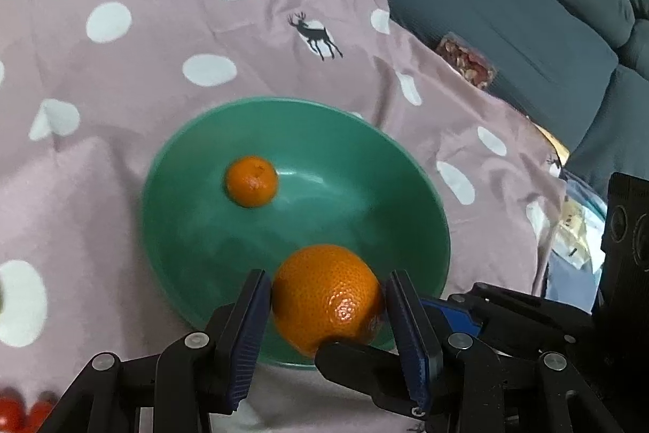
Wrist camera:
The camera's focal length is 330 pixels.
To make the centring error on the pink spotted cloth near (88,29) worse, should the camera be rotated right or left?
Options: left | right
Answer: right
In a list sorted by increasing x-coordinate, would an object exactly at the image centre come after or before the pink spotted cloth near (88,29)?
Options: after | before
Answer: after
